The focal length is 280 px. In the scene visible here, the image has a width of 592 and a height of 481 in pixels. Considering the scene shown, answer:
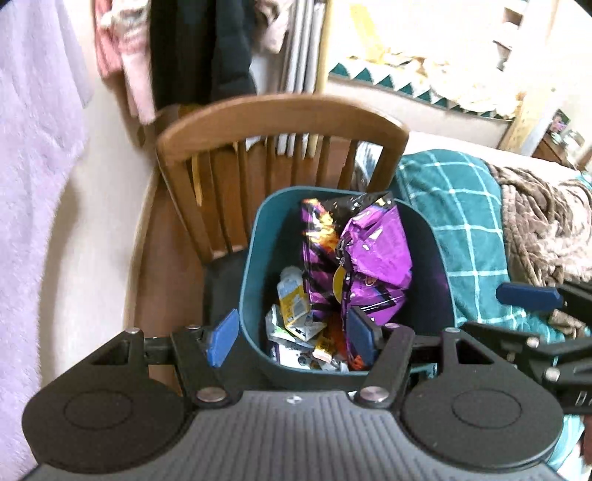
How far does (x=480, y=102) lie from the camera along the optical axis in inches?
51.82

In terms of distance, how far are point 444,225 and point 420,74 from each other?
4.044 ft

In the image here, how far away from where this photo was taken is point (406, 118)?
4.870 ft

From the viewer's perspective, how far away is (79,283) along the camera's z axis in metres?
0.591

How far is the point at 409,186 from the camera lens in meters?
0.613

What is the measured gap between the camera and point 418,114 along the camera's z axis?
4.780ft

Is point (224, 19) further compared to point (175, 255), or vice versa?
point (175, 255)

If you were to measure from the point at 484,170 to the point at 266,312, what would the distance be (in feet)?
2.212

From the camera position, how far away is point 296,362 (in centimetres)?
38.4

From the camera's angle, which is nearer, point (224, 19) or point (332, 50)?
point (224, 19)

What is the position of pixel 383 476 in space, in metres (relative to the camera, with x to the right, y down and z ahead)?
(0.016, 0.041, 0.034)

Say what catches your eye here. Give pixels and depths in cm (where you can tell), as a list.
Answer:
- crumpled purple snack bag (370,255): 29.7 cm
- teal waste bin (255,259)
- wooden chair (281,115): 42.8 cm
- teal checked blanket (455,207): 52.8 cm

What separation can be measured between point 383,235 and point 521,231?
47.7 cm

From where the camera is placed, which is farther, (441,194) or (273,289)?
(441,194)

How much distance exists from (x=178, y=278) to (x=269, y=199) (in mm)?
870

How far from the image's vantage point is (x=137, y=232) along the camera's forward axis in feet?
3.496

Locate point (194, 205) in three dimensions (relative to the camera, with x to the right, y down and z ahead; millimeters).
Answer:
(-185, -78, 494)

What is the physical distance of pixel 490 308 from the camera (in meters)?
0.450
